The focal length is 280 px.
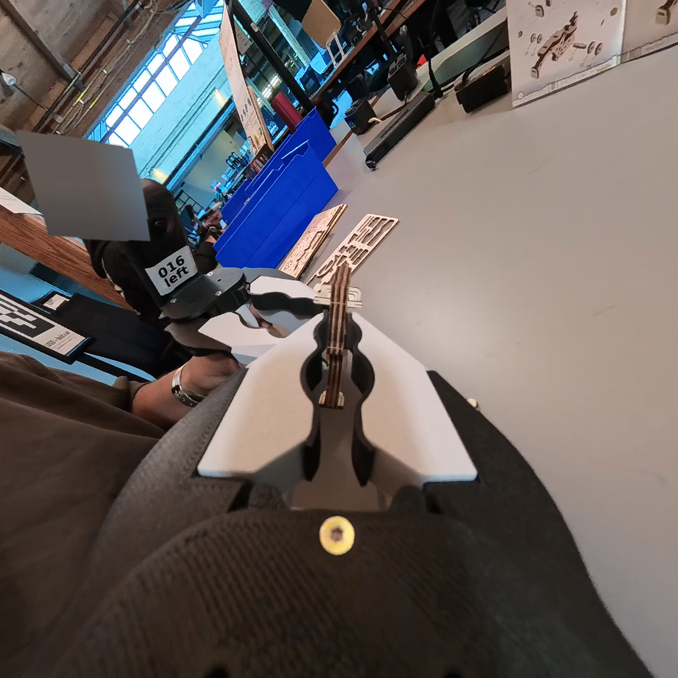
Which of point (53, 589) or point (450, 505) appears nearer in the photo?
point (450, 505)

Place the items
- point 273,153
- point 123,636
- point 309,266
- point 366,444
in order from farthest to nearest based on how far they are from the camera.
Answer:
point 273,153 > point 309,266 > point 366,444 > point 123,636

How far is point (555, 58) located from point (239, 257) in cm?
49.9

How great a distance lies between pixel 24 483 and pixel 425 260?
0.34m

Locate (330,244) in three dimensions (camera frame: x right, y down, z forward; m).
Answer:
(-0.013, -0.151, 0.454)

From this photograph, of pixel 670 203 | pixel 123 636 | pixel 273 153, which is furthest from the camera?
pixel 273 153

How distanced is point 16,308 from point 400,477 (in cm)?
106.6

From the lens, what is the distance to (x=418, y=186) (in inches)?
13.93

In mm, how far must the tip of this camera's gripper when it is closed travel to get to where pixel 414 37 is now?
2442

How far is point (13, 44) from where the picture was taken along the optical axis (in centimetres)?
326.4

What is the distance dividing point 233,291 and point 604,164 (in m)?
0.28

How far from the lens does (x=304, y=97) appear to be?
1431mm

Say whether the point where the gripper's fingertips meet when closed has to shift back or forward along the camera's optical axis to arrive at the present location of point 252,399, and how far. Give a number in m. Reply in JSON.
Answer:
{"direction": "back", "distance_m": 0.070}

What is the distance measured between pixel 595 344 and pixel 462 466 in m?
0.12

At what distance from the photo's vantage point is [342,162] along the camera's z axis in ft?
2.28

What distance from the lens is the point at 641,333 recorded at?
5.06 inches

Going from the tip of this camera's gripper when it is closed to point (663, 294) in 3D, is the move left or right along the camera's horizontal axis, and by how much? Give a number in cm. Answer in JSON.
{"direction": "right", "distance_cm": 14.9}

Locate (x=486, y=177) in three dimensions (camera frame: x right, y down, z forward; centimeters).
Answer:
(13.9, -15.3, 26.9)

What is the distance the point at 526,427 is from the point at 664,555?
0.183ft

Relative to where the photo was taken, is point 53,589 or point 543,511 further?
point 53,589

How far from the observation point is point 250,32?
4.160ft

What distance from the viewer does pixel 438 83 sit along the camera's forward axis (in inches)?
19.62

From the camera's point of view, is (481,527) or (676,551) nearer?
(481,527)

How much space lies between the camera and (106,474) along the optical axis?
22.5 centimetres

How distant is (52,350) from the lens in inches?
26.65

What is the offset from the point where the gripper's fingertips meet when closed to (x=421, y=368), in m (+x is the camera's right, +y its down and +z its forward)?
(0.027, 0.024, -0.058)

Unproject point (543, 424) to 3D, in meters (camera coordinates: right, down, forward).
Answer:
(0.097, 0.041, 0.135)
